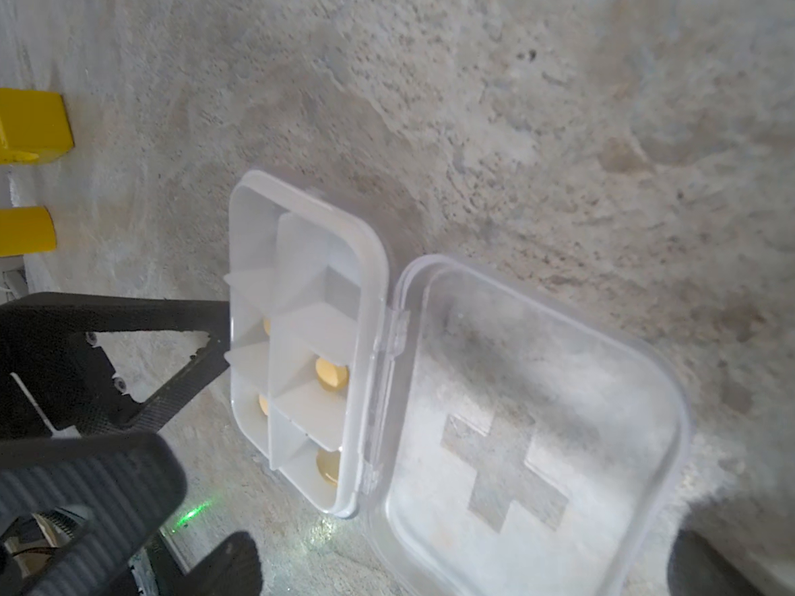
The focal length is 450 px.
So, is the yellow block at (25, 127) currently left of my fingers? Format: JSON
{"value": true}

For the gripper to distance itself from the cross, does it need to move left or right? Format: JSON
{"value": "left"}

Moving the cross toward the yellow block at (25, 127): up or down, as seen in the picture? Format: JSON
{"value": "up"}

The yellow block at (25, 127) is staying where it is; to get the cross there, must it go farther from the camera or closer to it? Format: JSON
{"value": "farther"}

